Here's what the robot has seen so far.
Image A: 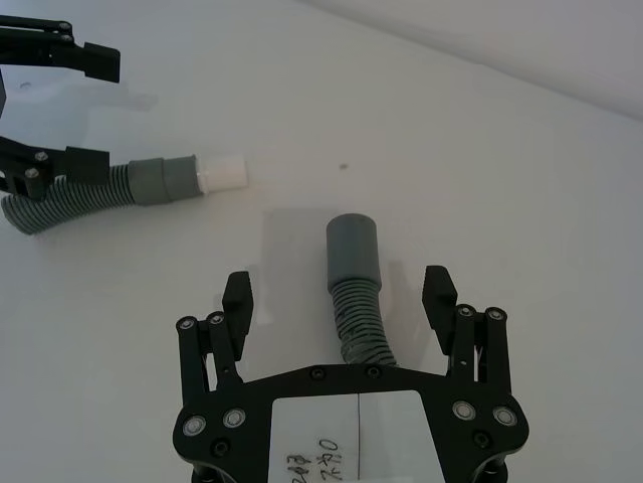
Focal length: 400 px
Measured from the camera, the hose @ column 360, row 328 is 6.6 inches away.
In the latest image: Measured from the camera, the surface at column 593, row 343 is 8.0 inches away.
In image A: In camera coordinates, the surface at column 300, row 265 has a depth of 8.7 inches.
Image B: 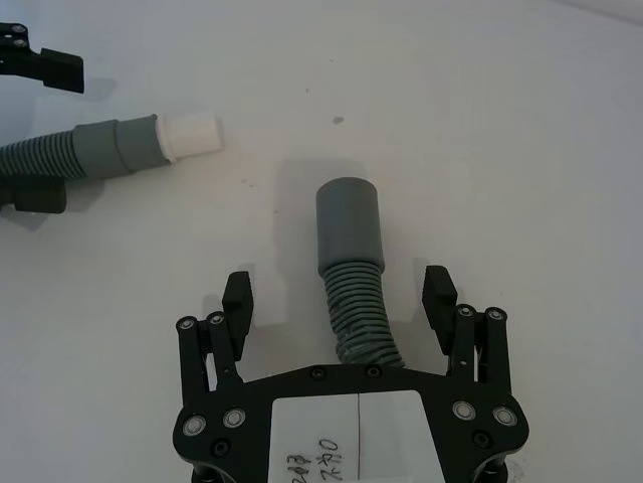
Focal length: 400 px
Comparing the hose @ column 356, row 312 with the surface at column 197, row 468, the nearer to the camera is the surface at column 197, row 468.
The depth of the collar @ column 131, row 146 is 7.0 inches.
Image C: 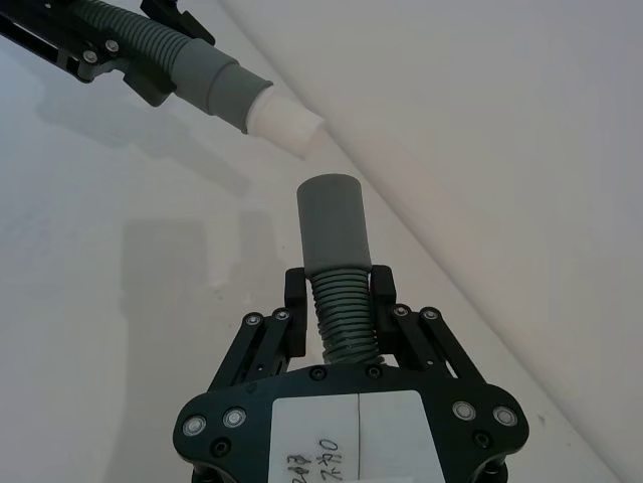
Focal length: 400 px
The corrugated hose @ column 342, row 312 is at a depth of 5.9 inches.
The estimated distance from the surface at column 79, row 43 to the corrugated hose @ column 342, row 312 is 5.3 inches.
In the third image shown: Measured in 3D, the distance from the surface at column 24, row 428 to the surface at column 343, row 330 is 6.1 inches.
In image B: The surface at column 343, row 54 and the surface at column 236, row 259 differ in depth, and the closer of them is the surface at column 236, row 259.
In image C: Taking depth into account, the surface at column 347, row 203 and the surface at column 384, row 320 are 1.9 inches apart.
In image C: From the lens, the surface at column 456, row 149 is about 14.4 inches away.
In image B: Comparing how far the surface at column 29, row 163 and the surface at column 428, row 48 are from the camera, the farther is the surface at column 428, row 48.
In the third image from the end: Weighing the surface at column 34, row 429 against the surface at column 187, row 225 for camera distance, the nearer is the surface at column 34, row 429.
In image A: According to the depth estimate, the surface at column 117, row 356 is 7.7 inches from the camera.
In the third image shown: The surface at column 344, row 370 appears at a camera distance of 4.5 inches.
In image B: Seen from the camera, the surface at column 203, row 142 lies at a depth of 7.5 inches.
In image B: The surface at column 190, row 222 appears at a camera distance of 7.2 inches.
